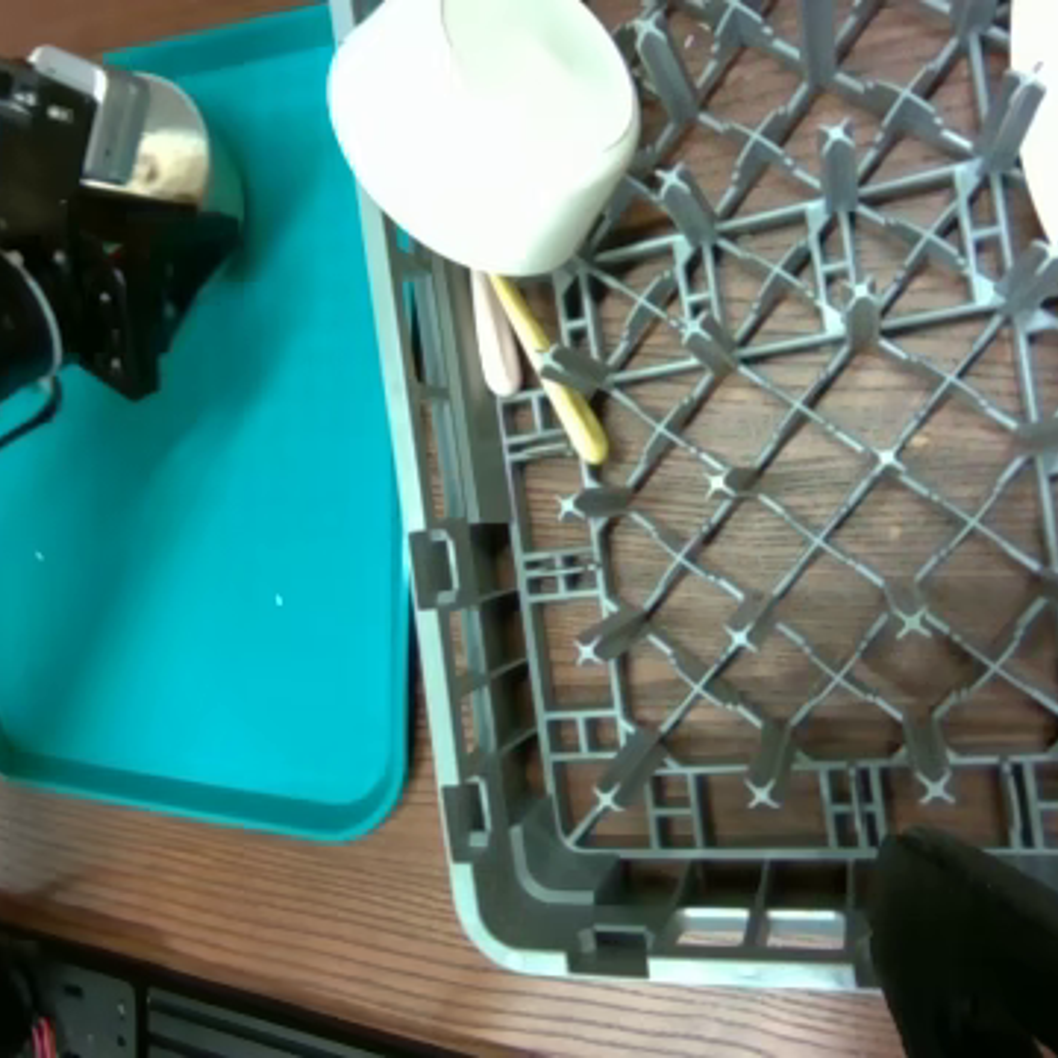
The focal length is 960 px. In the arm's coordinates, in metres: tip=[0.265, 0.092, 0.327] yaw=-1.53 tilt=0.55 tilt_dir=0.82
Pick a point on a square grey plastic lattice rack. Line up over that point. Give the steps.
Square grey plastic lattice rack: at (768, 621)
Where the gripper would land: (738, 575)
Offset right in the image ≈ 0.012 m
Offset up in the image ≈ -0.019 m
Image right, in the arm's axes = (cos(yaw), sin(yaw)) = (cos(-1.53), sin(-1.53)) = (0.041, -0.999)
Image up, in the arm's axes = (-sin(yaw), cos(yaw)) = (0.999, 0.041)
Move = offset right × image right + offset up × image up = 0.012 × (0.041, -0.999) + (-0.019) × (0.999, 0.041) = (-0.018, -0.013) m
Target = tip + move = (0.265, 0.092) + (-0.018, -0.013) = (0.247, 0.079) m
Distance to move = √((-0.018)² + (-0.013)²) = 0.022 m
Lined up before moving (within 0.02 m)? 0.022 ≥ 0.02, so no
